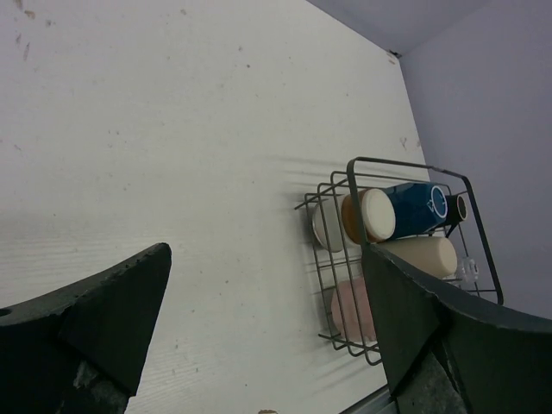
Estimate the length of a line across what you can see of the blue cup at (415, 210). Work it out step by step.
Actual size ≈ 7.4 cm
Edges: (411, 183), (420, 233)
Apparent size = sqrt((420 - 411)^2 + (233 - 183)^2) = 51 px
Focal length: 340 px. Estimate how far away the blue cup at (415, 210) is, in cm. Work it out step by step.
Distance = focal length * actual size / apparent size = 340 * 7.4 / 51 = 49.3 cm
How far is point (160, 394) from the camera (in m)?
0.30
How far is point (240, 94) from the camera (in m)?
0.46
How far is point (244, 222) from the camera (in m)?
0.41
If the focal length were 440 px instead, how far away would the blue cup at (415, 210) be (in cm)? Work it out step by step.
Distance = focal length * actual size / apparent size = 440 * 7.4 / 51 = 63.8 cm
